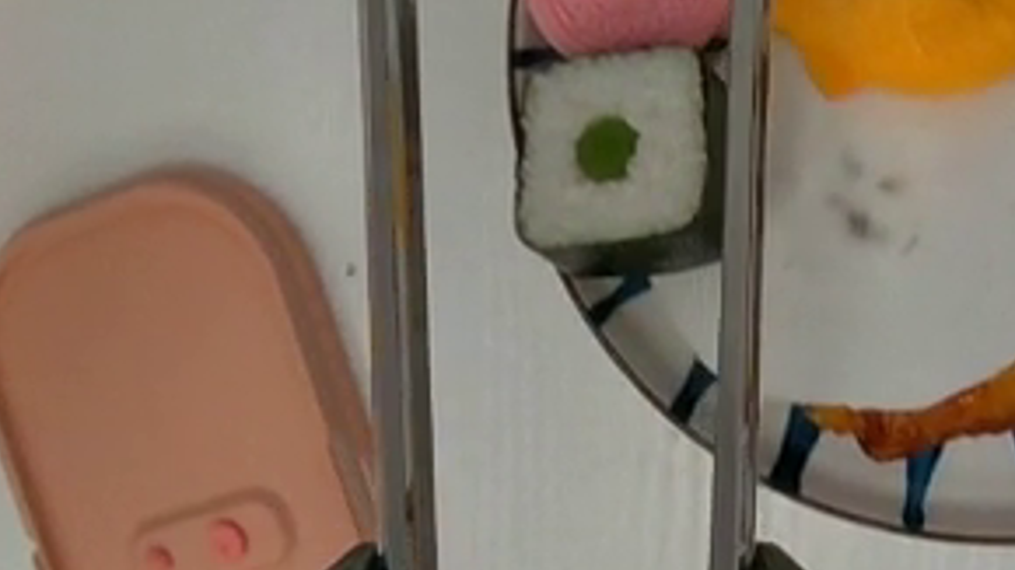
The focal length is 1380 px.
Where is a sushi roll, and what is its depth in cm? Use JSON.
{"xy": [621, 169], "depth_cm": 27.2}
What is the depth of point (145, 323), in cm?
34.4
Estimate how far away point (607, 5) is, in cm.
28.7
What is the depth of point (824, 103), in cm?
27.5
